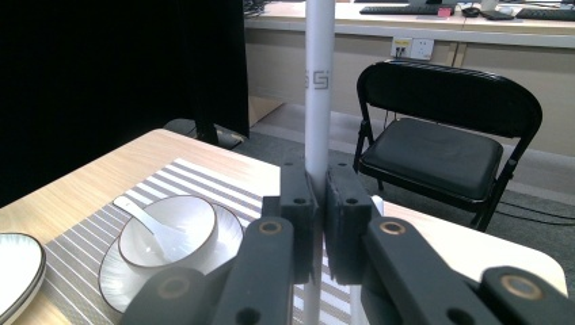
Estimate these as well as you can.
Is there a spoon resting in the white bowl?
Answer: Yes, a white spoon is resting in the bowl.
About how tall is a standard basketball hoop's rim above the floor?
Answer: A standard basketball rim is about 3.05 metres, or 10 feet, above the floor.
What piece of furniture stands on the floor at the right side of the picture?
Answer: It is a black folding chair with a padded seat.
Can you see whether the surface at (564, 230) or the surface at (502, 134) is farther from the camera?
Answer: The surface at (564, 230)
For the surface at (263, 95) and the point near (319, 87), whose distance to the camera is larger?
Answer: The surface at (263, 95)
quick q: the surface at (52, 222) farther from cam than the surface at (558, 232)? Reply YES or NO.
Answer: NO
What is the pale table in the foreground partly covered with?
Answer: A grey and white striped placemat
